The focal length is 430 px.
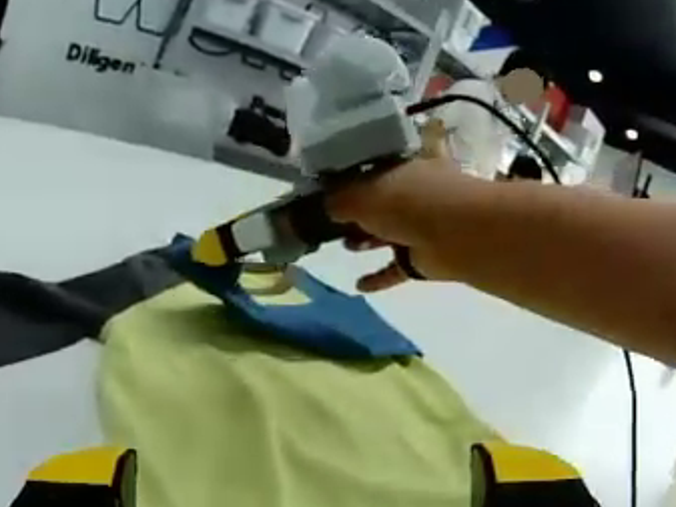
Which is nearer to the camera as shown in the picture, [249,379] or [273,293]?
[249,379]

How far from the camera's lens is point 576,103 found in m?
4.311

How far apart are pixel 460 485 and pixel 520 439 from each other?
0.146 meters

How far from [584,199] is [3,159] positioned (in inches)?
29.87

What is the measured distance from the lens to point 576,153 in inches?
160.84

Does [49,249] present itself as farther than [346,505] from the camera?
Yes

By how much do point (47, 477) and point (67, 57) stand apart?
2.672m

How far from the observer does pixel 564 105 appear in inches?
165.92

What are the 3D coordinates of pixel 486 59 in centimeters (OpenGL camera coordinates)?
(140.1, 180.5, -350.8)

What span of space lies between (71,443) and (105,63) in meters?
2.573

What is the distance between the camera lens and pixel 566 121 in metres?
4.293

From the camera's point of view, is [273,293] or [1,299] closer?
[1,299]

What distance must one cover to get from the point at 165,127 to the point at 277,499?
74.83 inches

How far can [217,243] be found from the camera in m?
0.290

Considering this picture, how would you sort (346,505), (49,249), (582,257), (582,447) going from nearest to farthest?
(582,257), (346,505), (49,249), (582,447)

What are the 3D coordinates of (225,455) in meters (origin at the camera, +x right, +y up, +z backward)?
(-0.067, -0.123, -0.231)

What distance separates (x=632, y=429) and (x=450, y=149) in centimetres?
140.6

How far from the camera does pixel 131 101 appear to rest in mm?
1700

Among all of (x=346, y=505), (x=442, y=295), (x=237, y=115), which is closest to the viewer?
(x=346, y=505)

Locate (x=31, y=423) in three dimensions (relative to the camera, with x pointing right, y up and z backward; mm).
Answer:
(-175, -98, -183)

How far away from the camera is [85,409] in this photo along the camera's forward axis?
8.53 inches

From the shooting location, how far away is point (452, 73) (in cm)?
298.7

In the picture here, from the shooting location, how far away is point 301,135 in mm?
241
